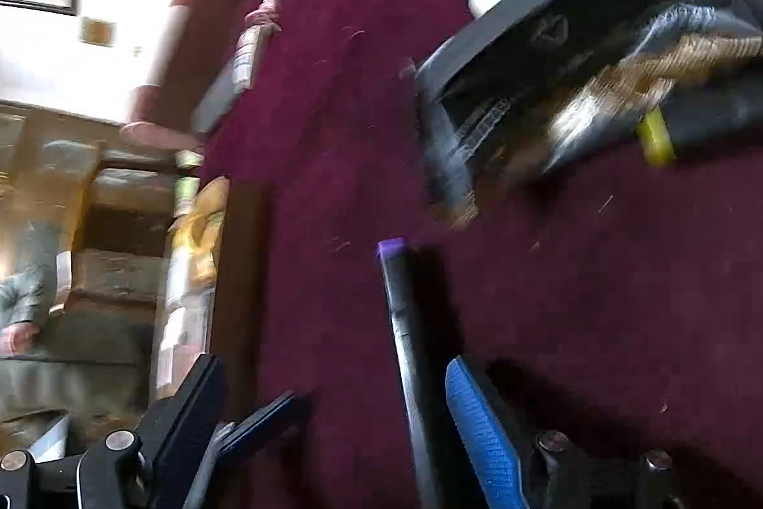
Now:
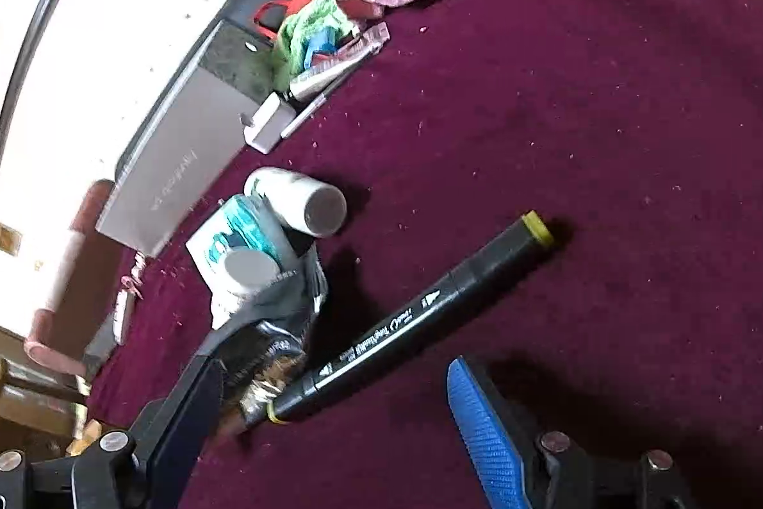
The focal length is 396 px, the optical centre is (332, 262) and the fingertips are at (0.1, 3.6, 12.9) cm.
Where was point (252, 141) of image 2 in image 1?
out of view
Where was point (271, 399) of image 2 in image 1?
[646, 113]
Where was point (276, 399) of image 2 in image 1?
[664, 115]
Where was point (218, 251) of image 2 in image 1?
out of view
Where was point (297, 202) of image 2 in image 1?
out of view
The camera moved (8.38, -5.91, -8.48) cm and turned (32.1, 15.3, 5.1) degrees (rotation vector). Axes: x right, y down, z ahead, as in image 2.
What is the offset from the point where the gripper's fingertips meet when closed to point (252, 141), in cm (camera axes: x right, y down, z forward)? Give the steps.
In image 1: out of view, so can't triangulate
Depth by eye ~ 34.0 cm
Right of the camera ~ -7.2 cm
Down from the camera ~ -10.9 cm
Offset = (right, down, depth) - fingertips = (-7.2, -10.9, 34.0) - (0.1, 3.6, 12.9) = (-7.3, -14.5, 21.1) cm
Between the fingers? no
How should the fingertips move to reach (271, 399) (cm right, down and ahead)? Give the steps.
In image 1: (646, 113)
Lens distortion: too large to triangulate
Depth by eye ~ 18.2 cm
Right of the camera ~ -3.0 cm
Down from the camera ~ 6.6 cm
Offset = (right, down, depth) - fingertips = (-3.0, 6.6, 18.2) - (0.1, 3.6, 12.9) = (-3.1, 3.0, 5.3) cm
Between the fingers? no
